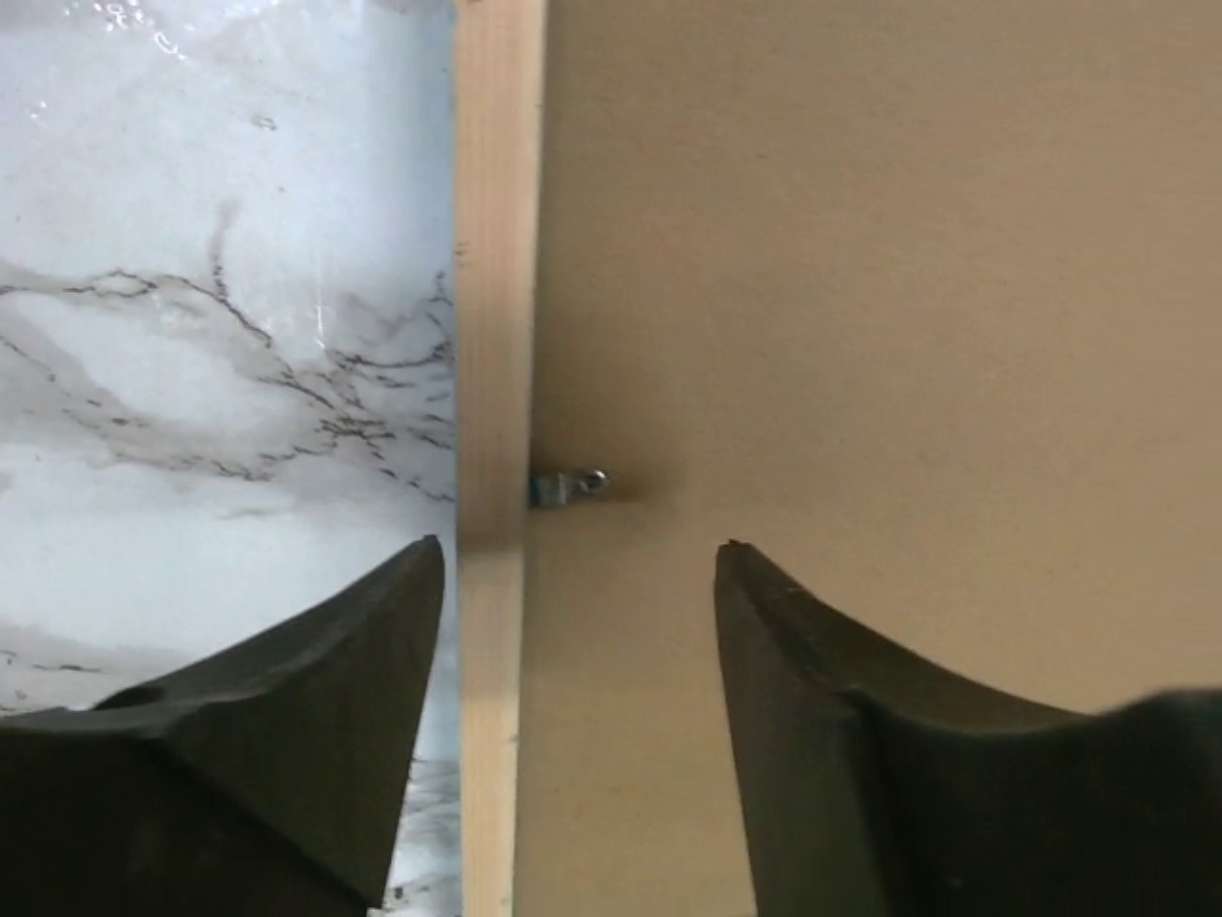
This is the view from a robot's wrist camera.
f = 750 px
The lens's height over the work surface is 0.149 m.
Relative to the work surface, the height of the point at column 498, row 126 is 0.016 m.
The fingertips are 0.027 m off the work surface.
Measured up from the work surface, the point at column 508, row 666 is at 0.016 m.
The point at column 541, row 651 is 0.000 m above the work surface.
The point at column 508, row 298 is 0.017 m above the work surface.
